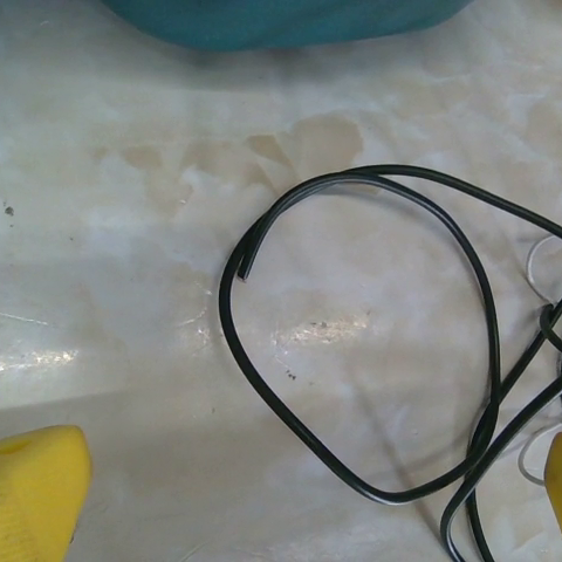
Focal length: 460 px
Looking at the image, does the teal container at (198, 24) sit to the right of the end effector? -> No
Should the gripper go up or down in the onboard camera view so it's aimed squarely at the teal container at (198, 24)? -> Up
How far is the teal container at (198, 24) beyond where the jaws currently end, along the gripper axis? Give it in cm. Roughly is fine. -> Approximately 6cm
